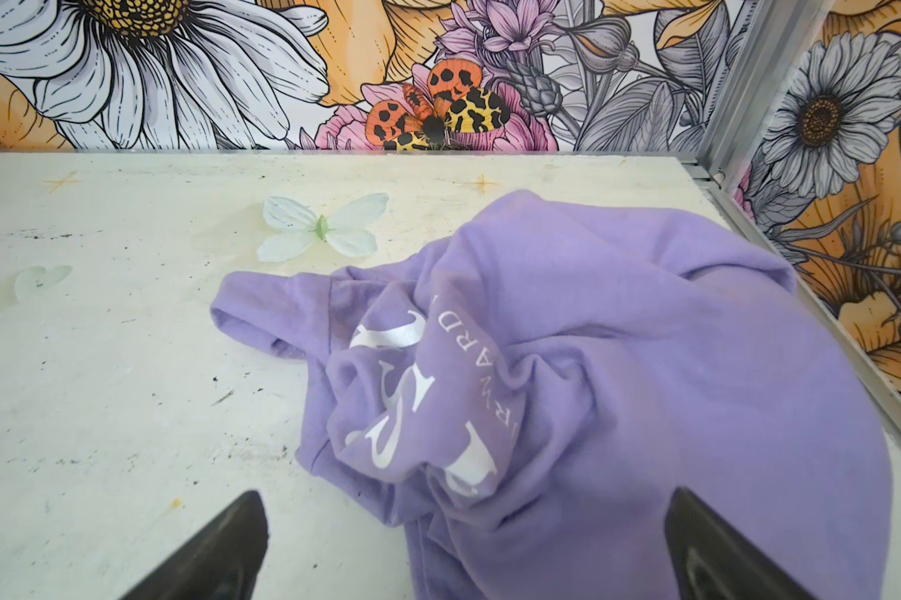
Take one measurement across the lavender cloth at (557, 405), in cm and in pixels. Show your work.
Real size ~ 24.7 cm
Endpoints: (306, 406), (870, 404)
Apparent size = sqrt((870 - 306)**2 + (406 - 404)**2) = 564 px
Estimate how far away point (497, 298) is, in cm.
16.7
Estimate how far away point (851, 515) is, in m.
0.157
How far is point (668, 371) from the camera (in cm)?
16.4
